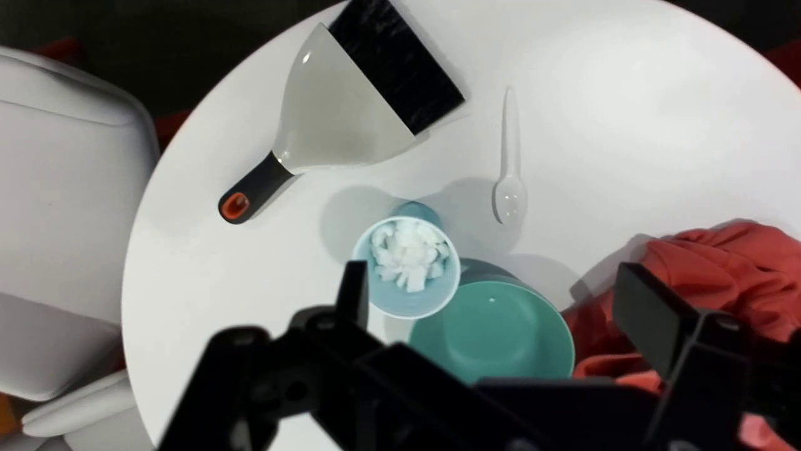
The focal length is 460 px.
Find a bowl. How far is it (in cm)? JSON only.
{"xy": [500, 332], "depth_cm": 53.8}
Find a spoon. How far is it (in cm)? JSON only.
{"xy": [510, 157], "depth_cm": 48.4}
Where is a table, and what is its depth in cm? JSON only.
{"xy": [626, 157], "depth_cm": 47.3}
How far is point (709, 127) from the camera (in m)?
0.457
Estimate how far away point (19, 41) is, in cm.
126.7
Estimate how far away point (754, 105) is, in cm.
44.7
